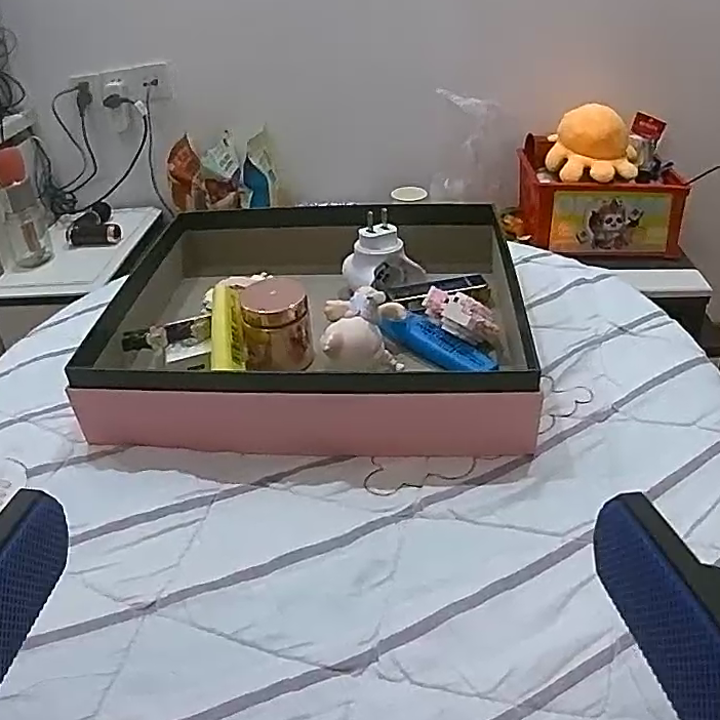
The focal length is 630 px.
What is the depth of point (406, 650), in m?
0.254
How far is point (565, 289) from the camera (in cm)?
49.5
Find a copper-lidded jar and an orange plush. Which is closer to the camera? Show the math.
Copper-lidded jar: pixel (273, 304), depth ≈ 41.2 cm
Orange plush: pixel (592, 136), depth ≈ 111.2 cm
Compare the depths: 41.2 < 111.2
Closer: copper-lidded jar
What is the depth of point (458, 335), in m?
0.426
